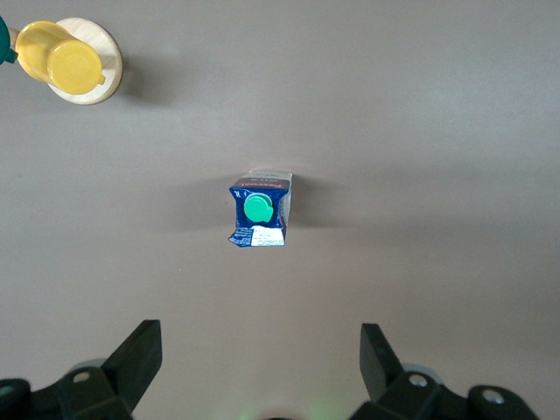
the green cap at (x=257, y=207) measured width (inches): 1.3
